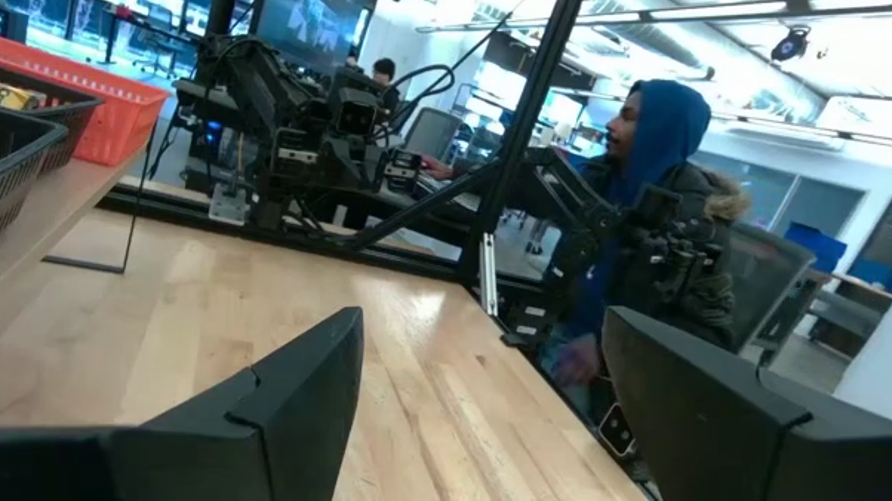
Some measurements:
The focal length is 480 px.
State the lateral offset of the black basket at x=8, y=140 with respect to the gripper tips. Should be 28.1 centimeters to the left.
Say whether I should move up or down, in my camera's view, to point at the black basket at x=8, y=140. Up, in the camera frame.
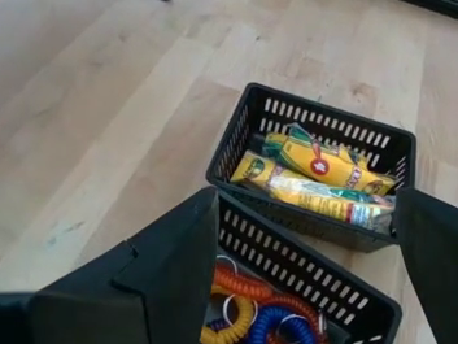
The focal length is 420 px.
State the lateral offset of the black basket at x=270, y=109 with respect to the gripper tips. Should be 0.8 centimeters to the left.
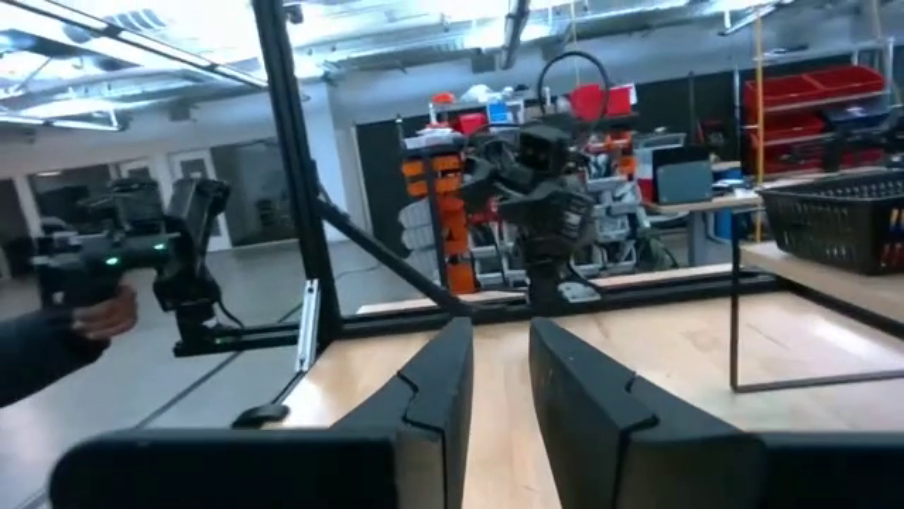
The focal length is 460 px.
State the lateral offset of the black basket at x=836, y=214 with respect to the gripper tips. Should be 24.5 centimeters to the right.
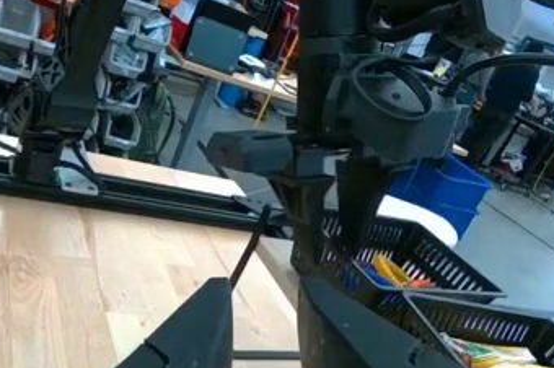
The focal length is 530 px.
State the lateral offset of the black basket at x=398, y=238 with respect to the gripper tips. Should be 17.3 centimeters to the right.
